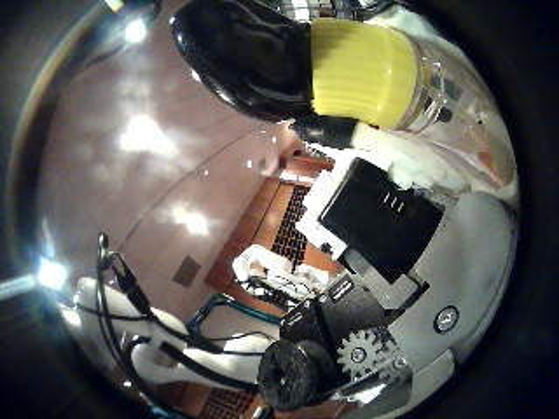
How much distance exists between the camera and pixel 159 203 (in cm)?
160.0

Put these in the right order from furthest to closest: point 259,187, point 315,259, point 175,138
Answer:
point 259,187 → point 315,259 → point 175,138

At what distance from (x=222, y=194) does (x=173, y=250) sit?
1638 mm

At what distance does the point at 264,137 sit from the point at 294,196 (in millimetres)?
2356

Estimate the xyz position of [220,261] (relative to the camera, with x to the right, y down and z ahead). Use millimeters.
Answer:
(-1455, 1407, 3101)

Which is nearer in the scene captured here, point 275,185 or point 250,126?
point 250,126

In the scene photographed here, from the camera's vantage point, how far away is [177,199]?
6.234 feet

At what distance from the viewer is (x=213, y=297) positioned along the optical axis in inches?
26.53

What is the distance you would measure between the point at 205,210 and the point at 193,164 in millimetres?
975

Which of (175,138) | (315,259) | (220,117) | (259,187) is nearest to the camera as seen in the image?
(175,138)

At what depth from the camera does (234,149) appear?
3.06 metres

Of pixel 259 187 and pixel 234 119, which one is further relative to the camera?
pixel 259 187

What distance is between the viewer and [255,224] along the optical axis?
3.84m

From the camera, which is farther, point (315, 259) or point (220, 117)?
point (315, 259)

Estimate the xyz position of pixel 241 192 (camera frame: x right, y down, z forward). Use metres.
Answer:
(-1.035, -0.402, 3.774)

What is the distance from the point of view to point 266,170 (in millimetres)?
5014

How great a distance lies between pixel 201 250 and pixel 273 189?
3.13 m

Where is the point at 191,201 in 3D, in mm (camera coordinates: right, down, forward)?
(-1601, -93, 2186)

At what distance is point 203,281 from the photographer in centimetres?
270.3

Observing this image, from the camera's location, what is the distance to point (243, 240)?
3.51 meters

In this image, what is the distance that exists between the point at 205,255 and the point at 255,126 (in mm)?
3862

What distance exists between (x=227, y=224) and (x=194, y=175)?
64.78 inches

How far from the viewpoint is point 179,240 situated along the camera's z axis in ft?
6.65
